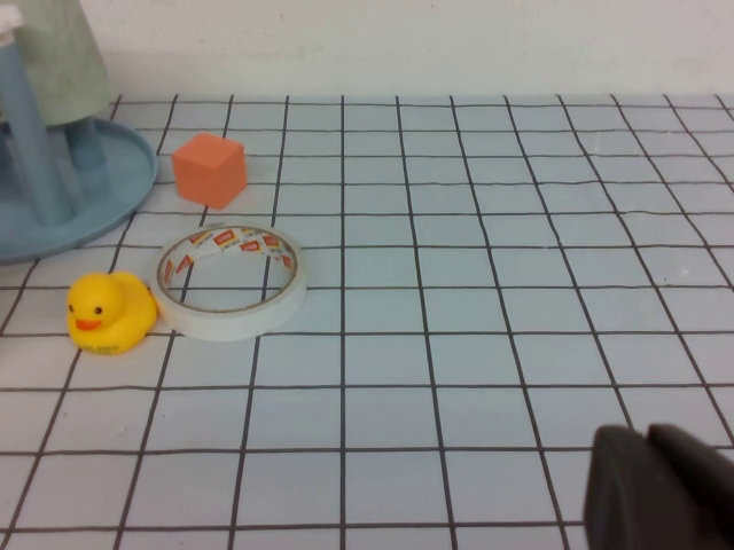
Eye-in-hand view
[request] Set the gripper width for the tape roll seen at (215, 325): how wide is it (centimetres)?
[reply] ~9.3 centimetres
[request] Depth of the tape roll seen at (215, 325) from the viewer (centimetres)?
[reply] ~40.4 centimetres
